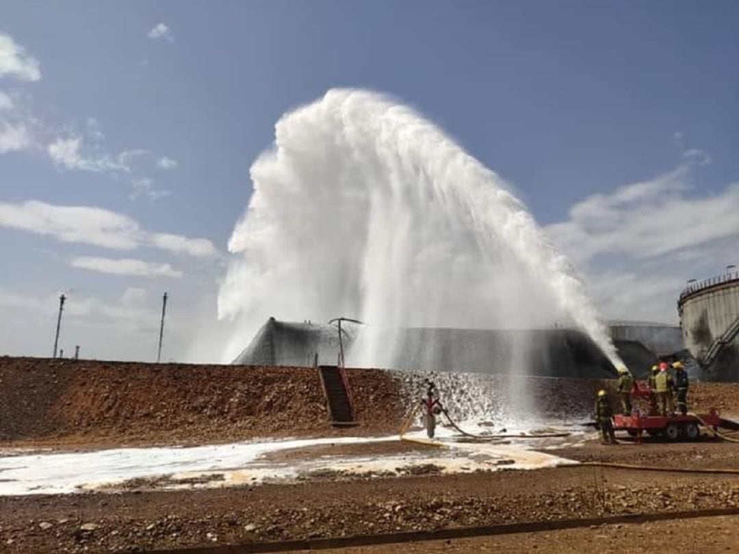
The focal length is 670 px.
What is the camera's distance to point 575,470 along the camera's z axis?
15.1 m

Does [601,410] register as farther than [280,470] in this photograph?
Yes

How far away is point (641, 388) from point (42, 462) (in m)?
19.6

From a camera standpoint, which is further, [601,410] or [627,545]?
[601,410]

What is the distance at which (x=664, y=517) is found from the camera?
9.96 meters

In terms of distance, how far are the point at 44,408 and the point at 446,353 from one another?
2712cm

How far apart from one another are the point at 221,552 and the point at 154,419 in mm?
21287

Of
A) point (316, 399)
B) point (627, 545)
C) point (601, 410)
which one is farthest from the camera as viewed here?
point (316, 399)

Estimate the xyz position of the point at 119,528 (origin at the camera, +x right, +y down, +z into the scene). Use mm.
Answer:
(-3552, 3571, 9484)

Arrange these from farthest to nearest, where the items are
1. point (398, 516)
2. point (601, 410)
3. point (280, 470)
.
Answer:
1. point (601, 410)
2. point (280, 470)
3. point (398, 516)

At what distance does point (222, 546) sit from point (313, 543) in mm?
1171

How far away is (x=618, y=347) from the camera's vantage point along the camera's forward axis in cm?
4741

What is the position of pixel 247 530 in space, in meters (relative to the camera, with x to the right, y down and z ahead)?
(-1.71, 3.56, 9.38)

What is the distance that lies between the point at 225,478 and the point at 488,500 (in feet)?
21.6

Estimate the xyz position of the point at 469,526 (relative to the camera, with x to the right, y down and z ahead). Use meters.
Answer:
(1.41, 3.52, 9.41)

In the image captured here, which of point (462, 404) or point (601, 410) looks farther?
point (462, 404)

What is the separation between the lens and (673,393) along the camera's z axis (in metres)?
22.1

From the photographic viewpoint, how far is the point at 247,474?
15.6m

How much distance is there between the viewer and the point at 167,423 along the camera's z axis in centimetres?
2806

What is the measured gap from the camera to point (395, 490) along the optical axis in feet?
41.4

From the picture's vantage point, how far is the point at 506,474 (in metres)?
14.7

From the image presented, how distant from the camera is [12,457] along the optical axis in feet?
69.5

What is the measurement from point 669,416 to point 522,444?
4.81 meters
